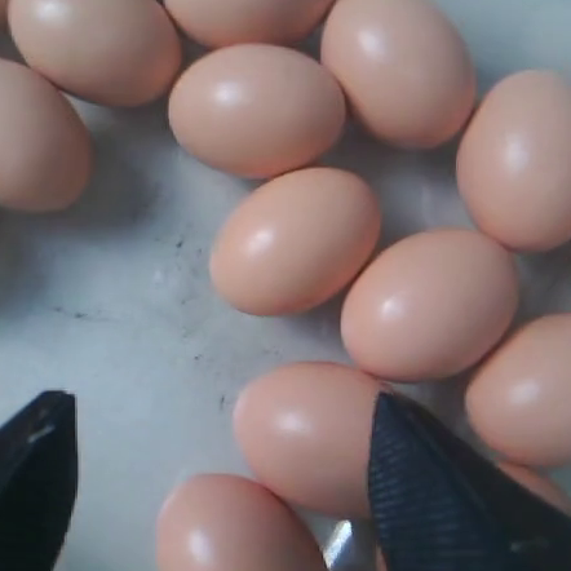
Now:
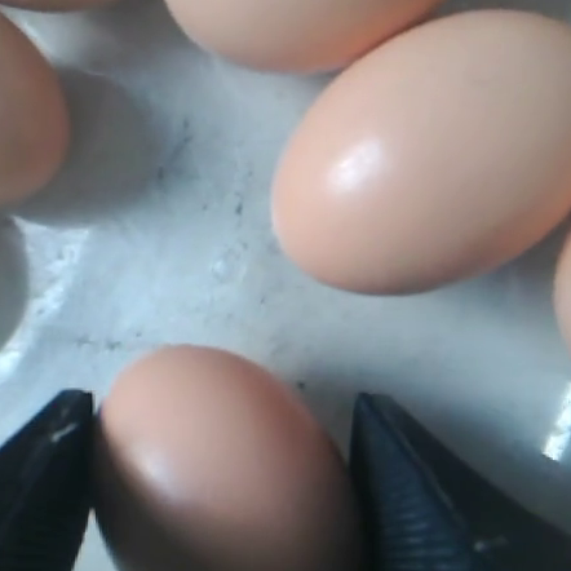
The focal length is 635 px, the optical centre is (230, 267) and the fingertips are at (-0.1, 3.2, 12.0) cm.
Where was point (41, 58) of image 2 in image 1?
[85, 128]
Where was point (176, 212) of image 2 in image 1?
[139, 238]
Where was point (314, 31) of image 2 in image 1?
[252, 157]
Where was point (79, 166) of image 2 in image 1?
[83, 197]
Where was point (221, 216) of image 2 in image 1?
[167, 246]
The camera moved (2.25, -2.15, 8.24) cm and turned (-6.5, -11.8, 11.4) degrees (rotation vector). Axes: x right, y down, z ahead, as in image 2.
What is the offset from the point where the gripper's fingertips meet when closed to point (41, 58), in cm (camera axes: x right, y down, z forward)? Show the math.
Match in image 1: (85, 128)
Lens distortion: small
Without the rotation = (85, 128) rotated by (6.5, 11.8, -11.4) degrees = (184, 75)
Disparity in x = 184 - 41 = 143 px
Pixels from centre = 184 - 230 = -46 px
Depth = (focal length * move right - pixels from centre * move ahead) / disparity = (635 * 2.25 - (-46) * 8.24) / 143 = (1428.75 - (-379.04)) / 143 = 1807.79 / 143 = 12.6 cm
Right of the camera = (x - centre x) * depth / focal length = (41 - 230) * 12.6 / 635 = -3.8 cm
Down from the camera = (y - centre y) * depth / focal length = (58 - 267) * 12.6 / 635 = -4.1 cm
Offset = (right, down, depth) - fingertips = (-3.8, -4.1, 12.6) - (-0.1, 3.2, 12.0) = (-3.7, -7.3, 0.6) cm
Between the fingers? no
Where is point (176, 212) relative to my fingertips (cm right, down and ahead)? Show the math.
Match in image 1: (139, 238)
Lens distortion: small
Without the rotation = (139, 238) rotated by (6.5, 11.8, -11.4) degrees = (258, 172)
Disparity in x = 258 - 176 = 82 px
Pixels from centre = 258 - 230 = 28 px
Depth = (focal length * move right - pixels from centre * move ahead) / disparity = (635 * 2.25 - 28 * 8.24) / 82 = (1428.75 - 230.72) / 82 = 1198.03 / 82 = 14.6 cm
Right of the camera = (x - centre x) * depth / focal length = (176 - 230) * 14.6 / 635 = -1.2 cm
Down from the camera = (y - centre y) * depth / focal length = (212 - 267) * 14.6 / 635 = -1.3 cm
Offset = (right, down, depth) - fingertips = (-1.2, -1.3, 14.6) - (-0.1, 3.2, 12.0) = (-1.1, -4.5, 2.6) cm
Between the fingers? no
